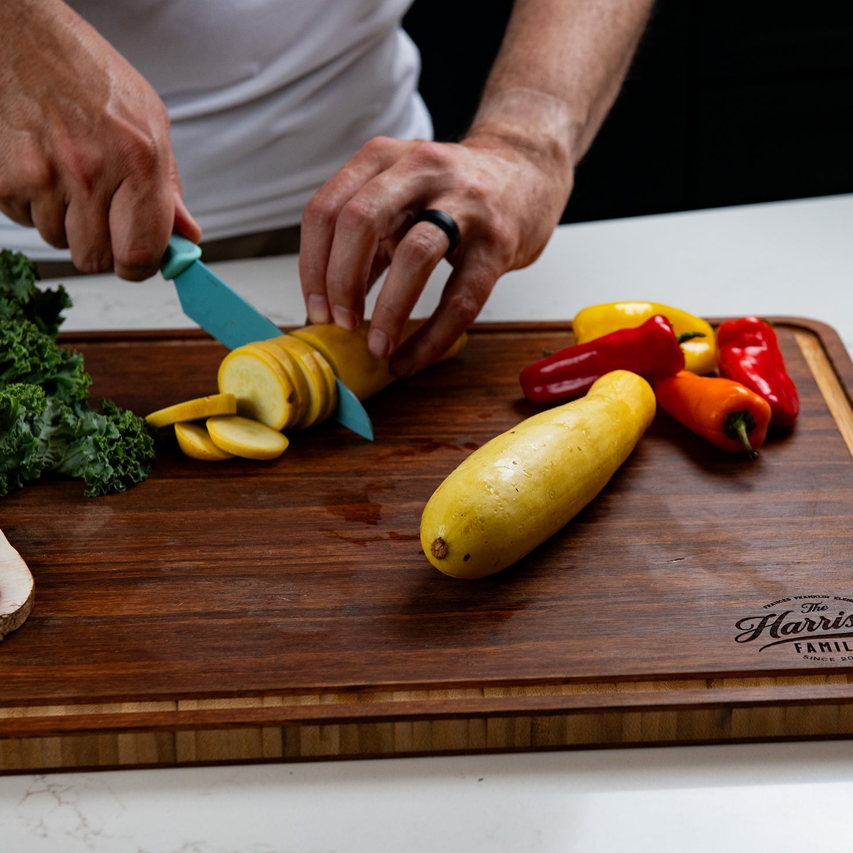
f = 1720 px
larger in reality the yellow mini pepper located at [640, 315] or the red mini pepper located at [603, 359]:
The red mini pepper
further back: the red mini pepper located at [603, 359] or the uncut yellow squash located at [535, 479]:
The red mini pepper
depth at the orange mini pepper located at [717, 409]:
40.5 in
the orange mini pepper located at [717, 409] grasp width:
1.5 in
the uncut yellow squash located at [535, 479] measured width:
2.3 in
